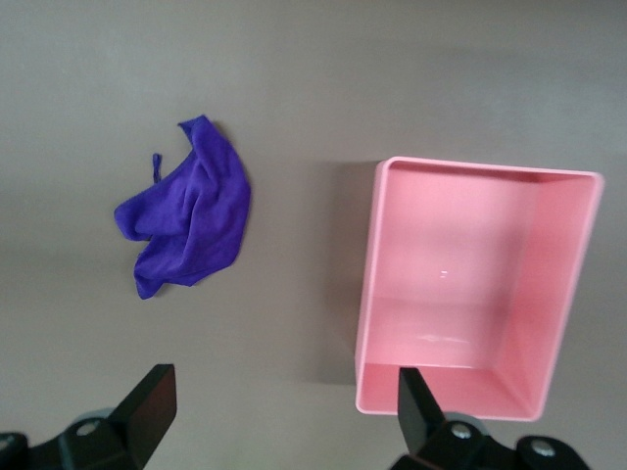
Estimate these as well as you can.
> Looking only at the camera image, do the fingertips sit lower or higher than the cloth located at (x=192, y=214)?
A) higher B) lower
B
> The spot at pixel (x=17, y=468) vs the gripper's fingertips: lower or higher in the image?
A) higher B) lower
B
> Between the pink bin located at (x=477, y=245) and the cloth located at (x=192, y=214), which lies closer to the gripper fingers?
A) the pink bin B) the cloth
B
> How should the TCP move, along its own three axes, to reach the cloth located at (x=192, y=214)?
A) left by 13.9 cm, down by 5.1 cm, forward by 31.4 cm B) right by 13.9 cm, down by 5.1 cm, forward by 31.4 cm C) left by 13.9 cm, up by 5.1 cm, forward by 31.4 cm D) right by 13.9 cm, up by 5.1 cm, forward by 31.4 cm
C
